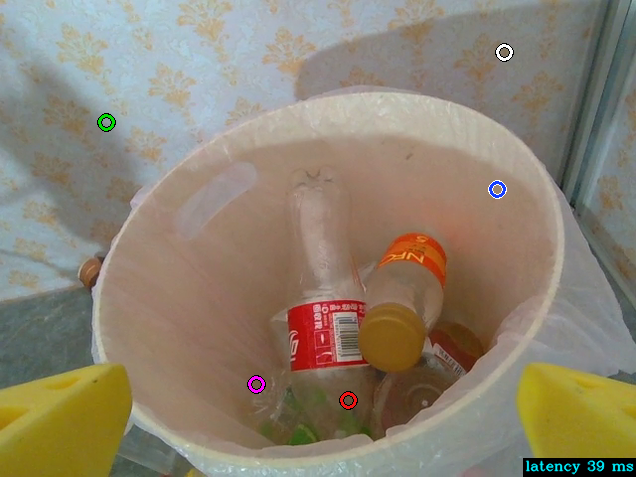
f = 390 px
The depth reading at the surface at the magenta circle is 32.9 cm.
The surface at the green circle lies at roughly 48.3 cm from the camera.
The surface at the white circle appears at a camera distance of 44.2 cm.
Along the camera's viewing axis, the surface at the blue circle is 25.3 cm out.
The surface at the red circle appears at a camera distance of 26.5 cm.
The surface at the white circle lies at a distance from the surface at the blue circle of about 27.8 cm.
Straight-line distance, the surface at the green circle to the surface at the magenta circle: 37.6 cm.
